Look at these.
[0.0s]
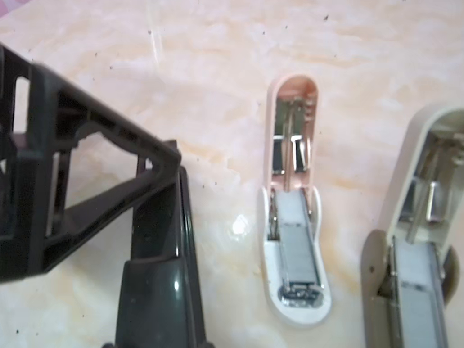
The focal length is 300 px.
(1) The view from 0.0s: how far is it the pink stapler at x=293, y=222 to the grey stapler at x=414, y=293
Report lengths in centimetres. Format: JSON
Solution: {"value_cm": 5.3}
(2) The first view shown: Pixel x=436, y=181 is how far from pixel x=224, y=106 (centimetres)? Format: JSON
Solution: {"value_cm": 15.0}
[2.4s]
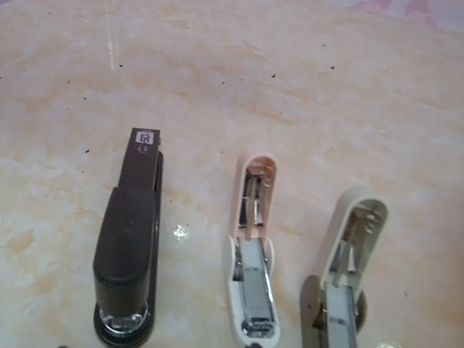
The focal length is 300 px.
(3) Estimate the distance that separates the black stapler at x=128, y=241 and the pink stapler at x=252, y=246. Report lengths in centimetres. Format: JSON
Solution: {"value_cm": 9.0}
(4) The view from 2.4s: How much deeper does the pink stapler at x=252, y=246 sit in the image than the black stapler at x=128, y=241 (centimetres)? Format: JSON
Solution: {"value_cm": 6.4}
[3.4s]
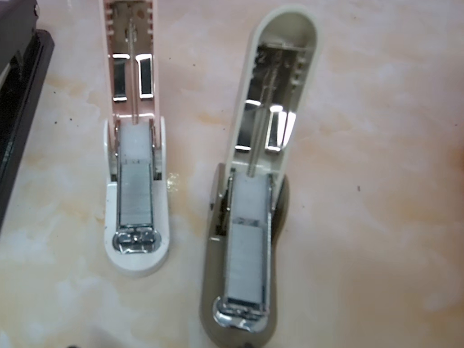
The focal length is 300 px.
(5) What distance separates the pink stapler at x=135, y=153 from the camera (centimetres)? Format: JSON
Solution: {"value_cm": 12.6}
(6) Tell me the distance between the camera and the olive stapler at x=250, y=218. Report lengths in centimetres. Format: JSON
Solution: {"value_cm": 12.0}
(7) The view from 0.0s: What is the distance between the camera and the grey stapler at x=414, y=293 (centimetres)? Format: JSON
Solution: {"value_cm": 14.5}
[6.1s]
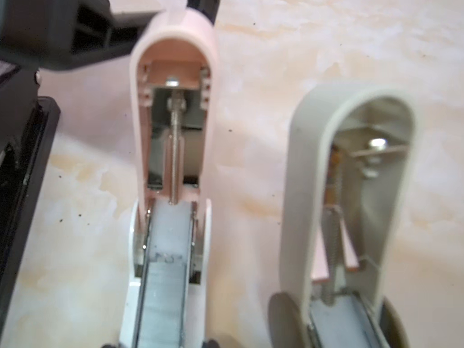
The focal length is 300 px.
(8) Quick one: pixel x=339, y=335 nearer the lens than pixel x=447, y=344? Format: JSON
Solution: {"value": true}
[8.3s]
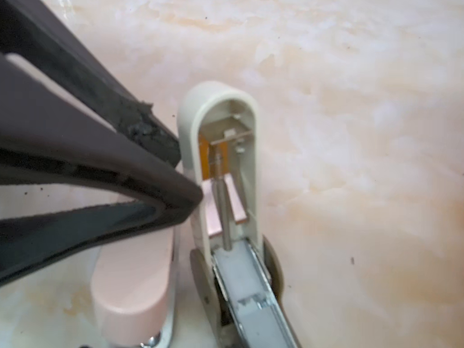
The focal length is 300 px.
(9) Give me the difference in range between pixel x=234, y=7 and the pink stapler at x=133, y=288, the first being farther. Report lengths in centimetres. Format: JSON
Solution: {"value_cm": 16.5}
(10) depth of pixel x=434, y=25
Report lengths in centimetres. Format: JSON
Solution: {"value_cm": 25.7}
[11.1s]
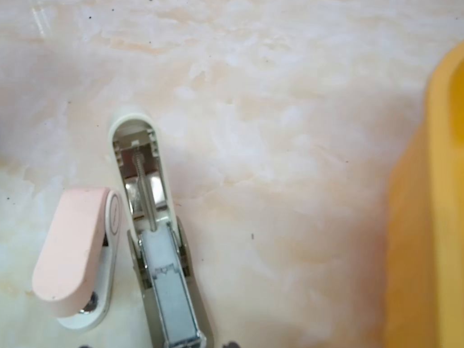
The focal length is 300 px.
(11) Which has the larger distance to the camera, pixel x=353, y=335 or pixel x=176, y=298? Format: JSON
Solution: {"value": "pixel x=353, y=335"}
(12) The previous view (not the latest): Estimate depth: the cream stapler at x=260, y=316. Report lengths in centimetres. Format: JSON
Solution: {"value_cm": 10.6}
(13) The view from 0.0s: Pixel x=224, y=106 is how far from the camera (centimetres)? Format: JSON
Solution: {"value_cm": 25.5}
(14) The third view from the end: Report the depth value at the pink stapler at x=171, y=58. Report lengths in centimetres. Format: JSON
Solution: {"value_cm": 7.3}
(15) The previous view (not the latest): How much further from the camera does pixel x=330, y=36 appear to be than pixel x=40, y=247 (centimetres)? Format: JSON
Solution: {"value_cm": 16.8}
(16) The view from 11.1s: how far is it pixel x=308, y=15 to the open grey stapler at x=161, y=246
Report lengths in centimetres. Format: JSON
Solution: {"value_cm": 24.9}
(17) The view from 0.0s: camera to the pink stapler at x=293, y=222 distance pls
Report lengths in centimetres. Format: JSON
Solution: {"value_cm": 16.4}
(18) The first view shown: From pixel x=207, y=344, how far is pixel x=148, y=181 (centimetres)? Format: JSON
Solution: {"value_cm": 7.0}
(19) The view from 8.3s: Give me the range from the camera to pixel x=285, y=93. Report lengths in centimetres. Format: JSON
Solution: {"value_cm": 20.1}
